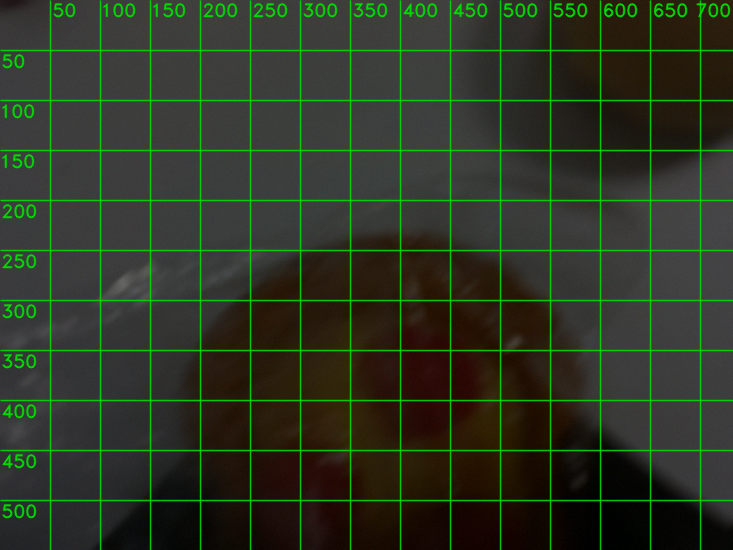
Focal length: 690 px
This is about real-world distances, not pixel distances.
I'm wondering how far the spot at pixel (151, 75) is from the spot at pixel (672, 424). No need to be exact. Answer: 6 in
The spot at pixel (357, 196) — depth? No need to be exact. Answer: 7 in
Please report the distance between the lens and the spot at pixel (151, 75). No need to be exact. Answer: 7 in
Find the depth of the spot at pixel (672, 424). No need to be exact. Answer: 6 in
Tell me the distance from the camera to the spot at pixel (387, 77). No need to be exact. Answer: 7 in
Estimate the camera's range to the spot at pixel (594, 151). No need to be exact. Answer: 7 in
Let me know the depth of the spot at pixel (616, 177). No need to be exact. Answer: 7 in
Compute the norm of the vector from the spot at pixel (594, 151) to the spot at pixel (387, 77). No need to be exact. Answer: 2 in
